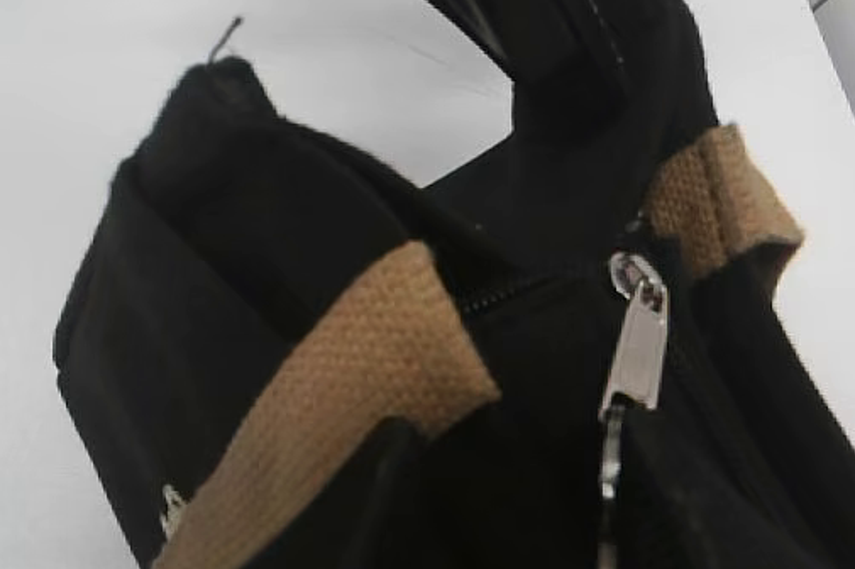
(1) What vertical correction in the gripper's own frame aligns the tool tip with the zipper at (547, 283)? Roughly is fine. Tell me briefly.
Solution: It's 3 cm up in the gripper's frame.
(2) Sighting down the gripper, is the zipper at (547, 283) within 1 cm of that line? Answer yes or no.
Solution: no
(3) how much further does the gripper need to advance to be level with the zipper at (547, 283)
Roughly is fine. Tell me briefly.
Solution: The zipper at (547, 283): 1 cm.
